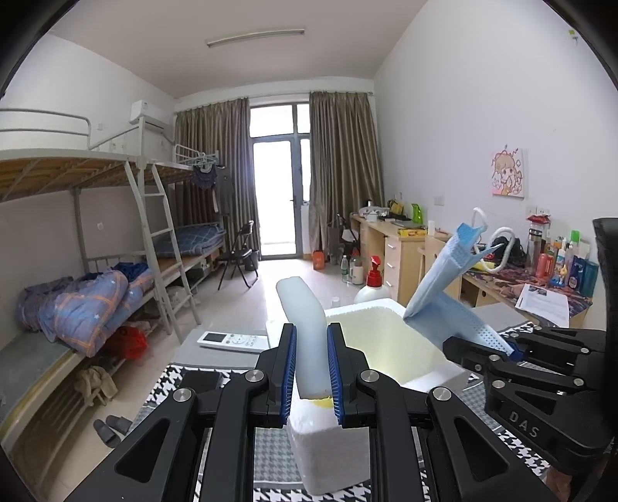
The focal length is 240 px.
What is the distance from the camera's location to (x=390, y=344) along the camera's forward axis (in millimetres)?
301

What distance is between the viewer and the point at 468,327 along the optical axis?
14.0cm

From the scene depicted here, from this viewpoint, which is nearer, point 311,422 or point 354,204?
point 311,422

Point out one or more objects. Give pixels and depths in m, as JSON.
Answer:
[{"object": "white foam box", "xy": [421, 380], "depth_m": 0.168}, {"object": "dark phone", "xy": [199, 380], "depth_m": 0.368}, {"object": "white remote", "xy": [232, 342], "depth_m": 0.479}, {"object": "pale white soft strip", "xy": [303, 313], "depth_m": 0.140}]

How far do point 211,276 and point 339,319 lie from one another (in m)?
3.284

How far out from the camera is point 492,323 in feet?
1.604

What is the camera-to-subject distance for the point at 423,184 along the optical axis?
2.207m

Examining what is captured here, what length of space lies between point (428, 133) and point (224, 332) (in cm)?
243.4

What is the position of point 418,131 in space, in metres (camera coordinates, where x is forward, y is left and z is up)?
(2.071, -1.161, 1.494)

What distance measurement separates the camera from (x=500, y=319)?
49.9 centimetres

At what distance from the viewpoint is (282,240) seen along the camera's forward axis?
12.895ft

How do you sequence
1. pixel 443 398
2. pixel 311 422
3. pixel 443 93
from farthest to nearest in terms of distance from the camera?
pixel 443 93, pixel 311 422, pixel 443 398

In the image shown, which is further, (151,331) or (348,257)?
(348,257)

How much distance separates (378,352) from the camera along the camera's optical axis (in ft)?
1.012

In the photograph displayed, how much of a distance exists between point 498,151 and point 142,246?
391.6 centimetres

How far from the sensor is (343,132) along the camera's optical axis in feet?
10.655

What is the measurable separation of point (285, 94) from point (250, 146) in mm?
1069

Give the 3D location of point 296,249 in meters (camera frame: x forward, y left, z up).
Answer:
(3.926, 0.238, 0.321)
